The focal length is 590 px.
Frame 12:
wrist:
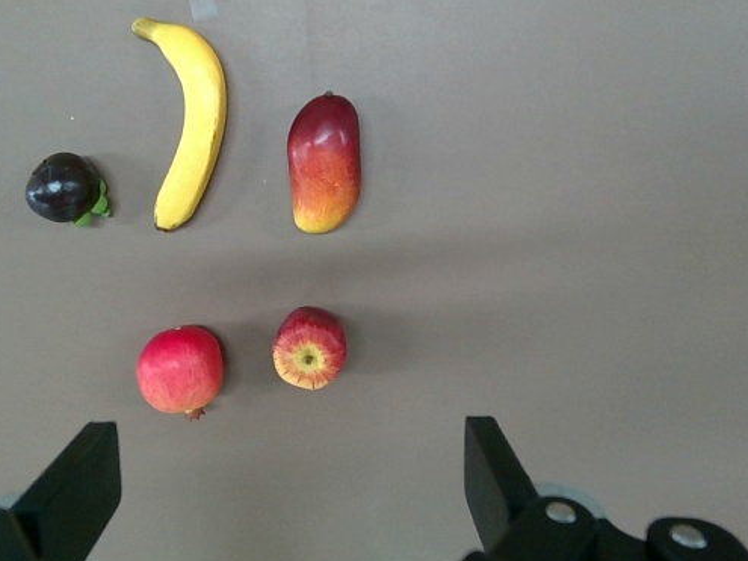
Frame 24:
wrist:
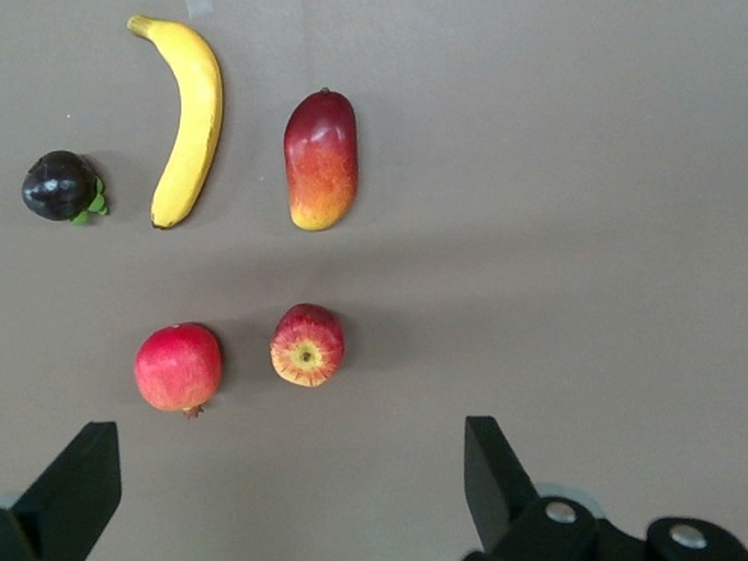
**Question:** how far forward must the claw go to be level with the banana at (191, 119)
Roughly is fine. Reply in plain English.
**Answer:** Only counting the approach direction, the banana at (191, 119) is forward of the fingertip plane by 354 mm.

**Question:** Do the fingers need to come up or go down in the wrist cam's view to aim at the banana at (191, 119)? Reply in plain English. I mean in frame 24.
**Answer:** Going by the hand-eye camera, the hand must shift toward the banana at (191, 119) up.

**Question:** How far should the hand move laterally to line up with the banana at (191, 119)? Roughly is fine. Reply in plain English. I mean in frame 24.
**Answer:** With respect to the gripper tips, the lateral displacement of the banana at (191, 119) is 113 mm to the left.

